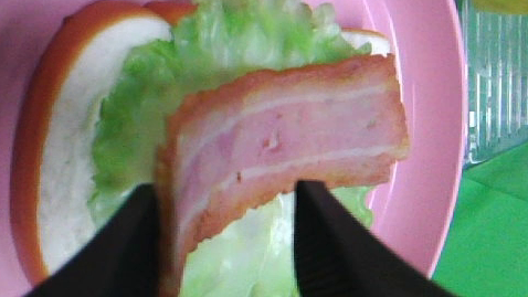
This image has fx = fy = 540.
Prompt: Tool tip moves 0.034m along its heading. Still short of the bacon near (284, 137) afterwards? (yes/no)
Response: Yes.

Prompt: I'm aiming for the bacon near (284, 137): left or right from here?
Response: Right.

